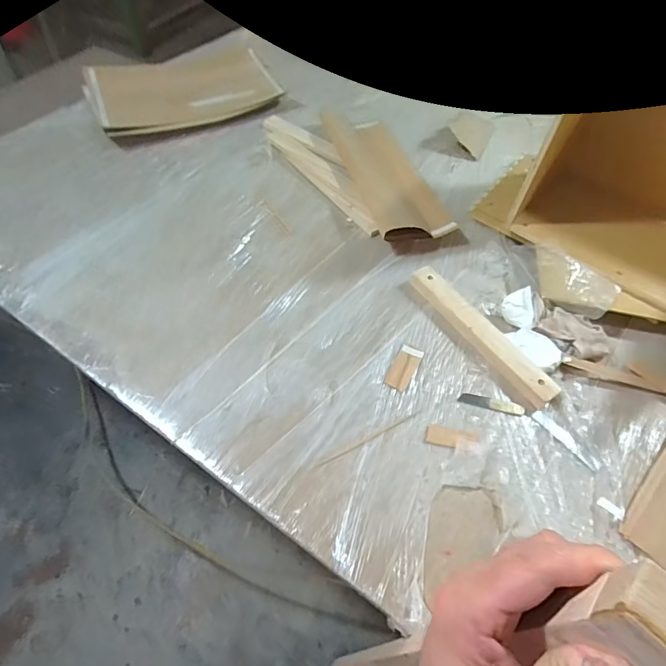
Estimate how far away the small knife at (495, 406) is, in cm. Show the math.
Opposite edges: (458, 397), (525, 412)
Physical size across the line of sight ≈ 9.9 cm
Apparent size = √((525 − 458)² + (412 − 397)²) = 69 px
Focal length ≈ 440 px
Depth = focal length × physical size ÷ apparent size = 440 × 9.9 ÷ 69 = 63.1 cm
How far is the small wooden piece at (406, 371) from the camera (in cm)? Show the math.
Opposite edges: (414, 348), (392, 388)
Physical size across the line of sight ≈ 6.9 cm
Apparent size = √((414 − 392)² + (388 − 348)²) = 46 px
Depth = focal length × physical size ÷ apparent size = 440 × 6.9 ÷ 46 = 66.0 cm
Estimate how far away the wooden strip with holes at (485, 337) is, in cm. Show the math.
Opposite edges: (414, 273), (550, 401)
Physical size across the line of sight ≈ 30.0 cm
Apparent size = √((550 − 414)² + (401 − 273)²) = 187 px
Depth = focal length × physical size ÷ apparent size = 440 × 30.0 ÷ 187 = 70.6 cm
